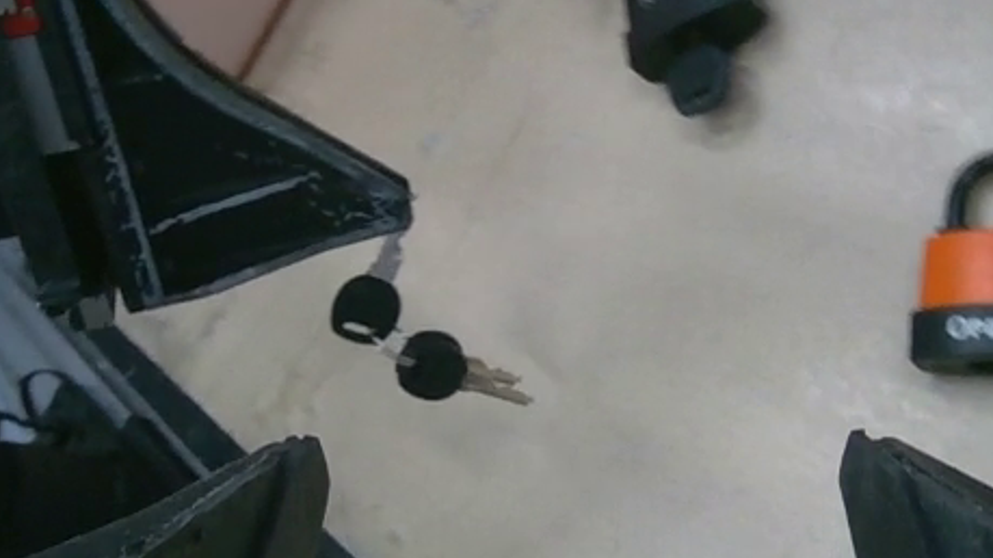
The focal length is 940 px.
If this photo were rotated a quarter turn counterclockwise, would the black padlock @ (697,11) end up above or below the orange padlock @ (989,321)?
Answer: below
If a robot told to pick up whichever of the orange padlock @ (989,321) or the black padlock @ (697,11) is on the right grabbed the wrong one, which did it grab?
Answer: the black padlock
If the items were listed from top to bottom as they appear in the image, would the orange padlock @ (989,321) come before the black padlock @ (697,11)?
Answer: no
